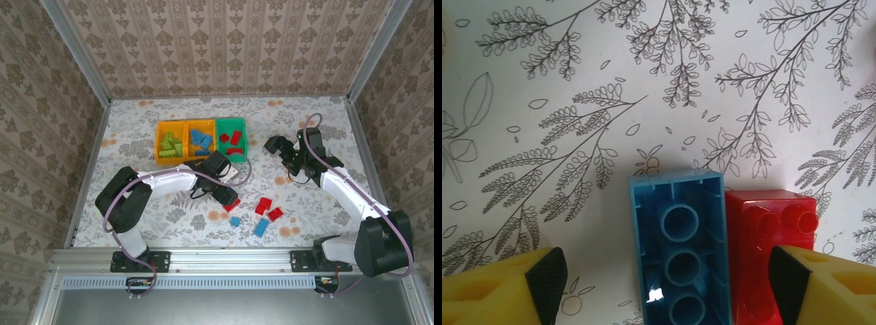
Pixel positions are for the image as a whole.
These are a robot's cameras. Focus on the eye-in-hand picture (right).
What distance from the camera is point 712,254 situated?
0.10 metres

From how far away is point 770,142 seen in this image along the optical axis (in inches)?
4.59

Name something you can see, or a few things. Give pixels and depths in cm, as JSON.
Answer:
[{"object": "upturned blue brick", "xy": [679, 264], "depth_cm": 9.7}, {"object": "studded red brick", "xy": [768, 236], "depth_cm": 9.9}]

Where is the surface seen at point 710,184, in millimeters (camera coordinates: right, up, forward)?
(17, -8, 94)

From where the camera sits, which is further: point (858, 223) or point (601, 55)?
point (858, 223)

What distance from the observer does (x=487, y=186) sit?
9.8 cm

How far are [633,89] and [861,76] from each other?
10.6cm

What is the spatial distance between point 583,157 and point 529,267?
4.4cm

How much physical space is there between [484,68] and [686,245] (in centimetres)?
9.7

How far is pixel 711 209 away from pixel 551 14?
9.4cm

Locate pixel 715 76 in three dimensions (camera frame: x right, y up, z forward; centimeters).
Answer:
(2.3, 3.6, 11.0)

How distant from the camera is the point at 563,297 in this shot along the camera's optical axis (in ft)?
0.35

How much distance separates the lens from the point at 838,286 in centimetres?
6.3

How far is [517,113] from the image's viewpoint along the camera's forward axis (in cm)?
9.8

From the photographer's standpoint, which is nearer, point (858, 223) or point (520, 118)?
point (520, 118)

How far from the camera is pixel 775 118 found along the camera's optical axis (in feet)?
0.38

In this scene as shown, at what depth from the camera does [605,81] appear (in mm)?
103
